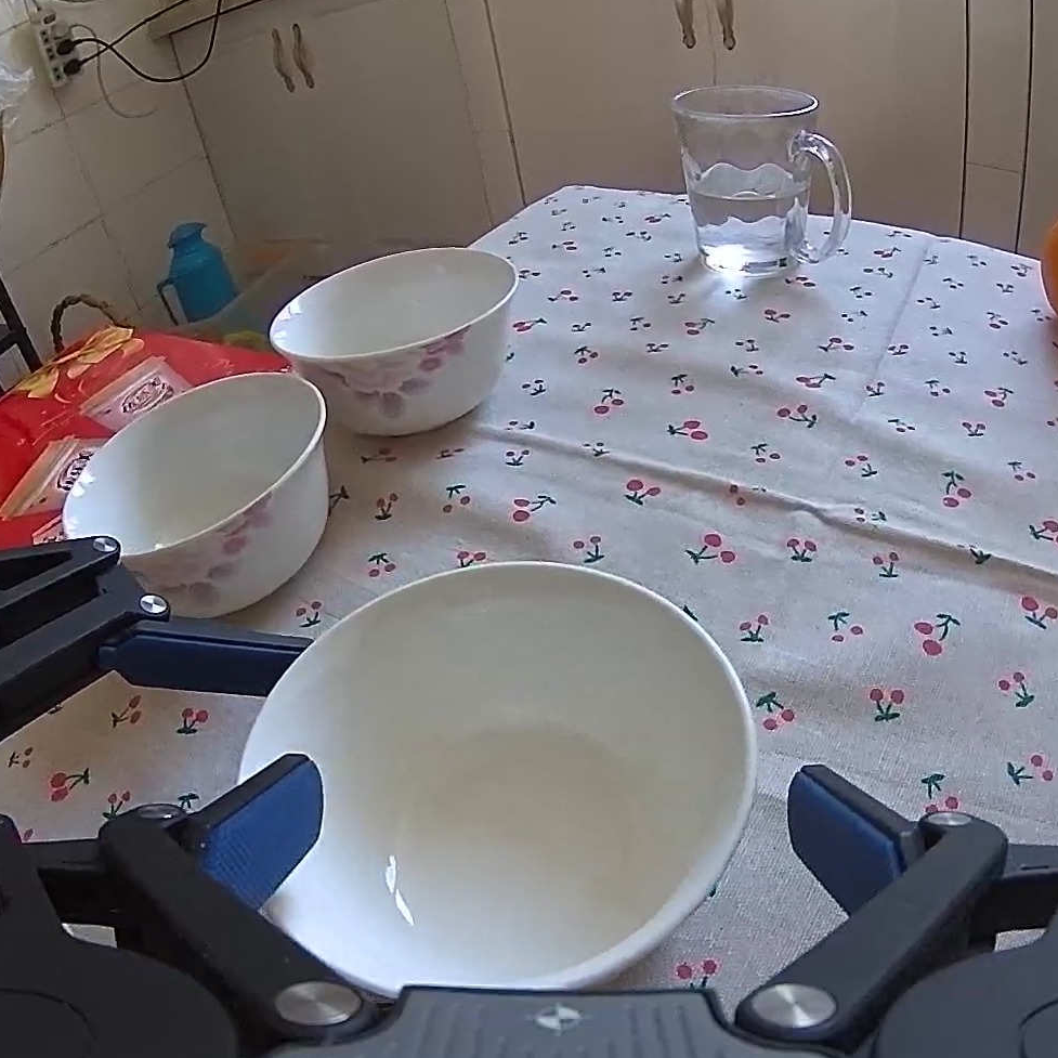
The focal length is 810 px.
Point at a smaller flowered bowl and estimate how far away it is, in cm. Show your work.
Pixel: (425, 376)
Edge pixels: (307, 376), (509, 308)
Size in pixels = √((509 − 307)² + (376 − 308)²) = 213 px
Physical size ≈ 8.6 cm
Depth = focal length × physical size ÷ size in pixels = 810 × 8.6 ÷ 213 = 32.7 cm
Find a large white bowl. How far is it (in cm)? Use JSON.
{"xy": [208, 488], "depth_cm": 31.8}
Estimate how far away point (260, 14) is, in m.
1.23
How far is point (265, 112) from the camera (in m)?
1.42
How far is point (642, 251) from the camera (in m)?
0.46
